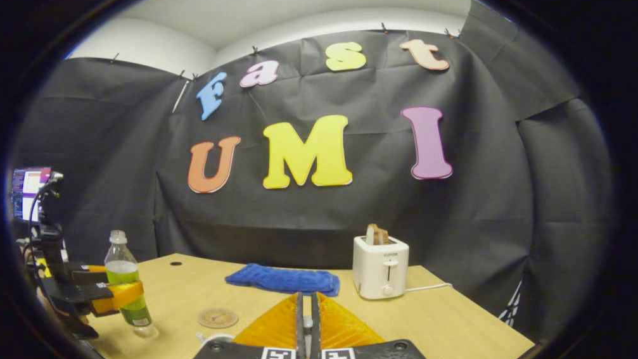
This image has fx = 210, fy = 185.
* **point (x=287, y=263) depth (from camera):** 697 millimeters.
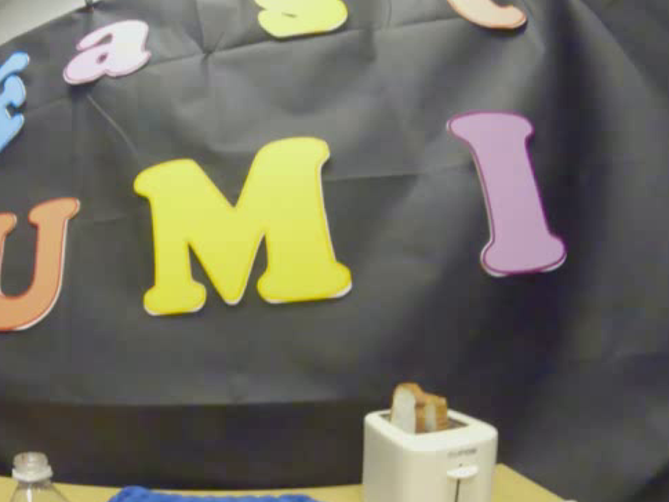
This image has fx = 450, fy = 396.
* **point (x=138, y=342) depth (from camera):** 658 millimeters.
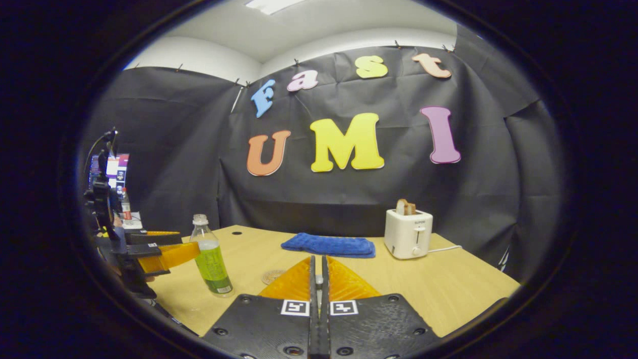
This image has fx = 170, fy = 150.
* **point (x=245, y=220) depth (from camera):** 911 millimeters.
